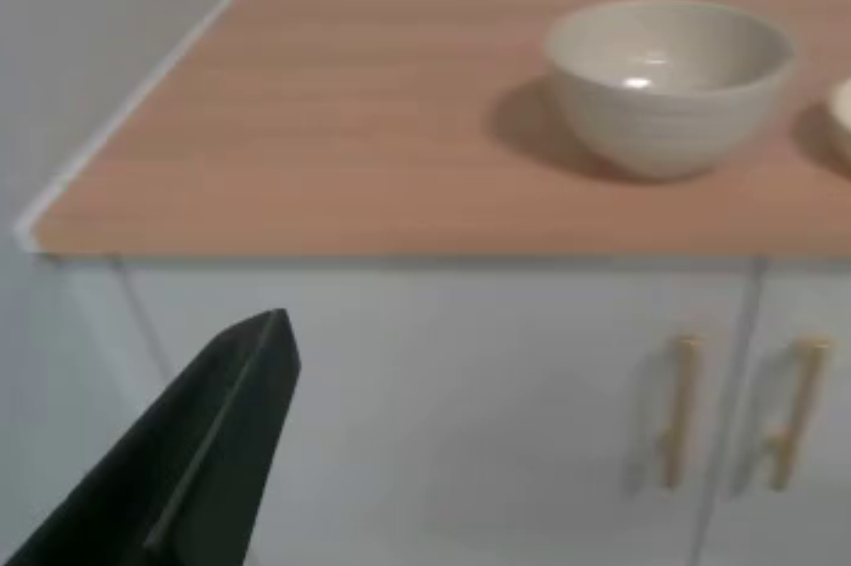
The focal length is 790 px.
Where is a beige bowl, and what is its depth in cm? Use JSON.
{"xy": [672, 66], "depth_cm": 50.5}
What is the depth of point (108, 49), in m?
0.507
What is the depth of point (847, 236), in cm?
41.8
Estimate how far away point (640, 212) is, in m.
0.433
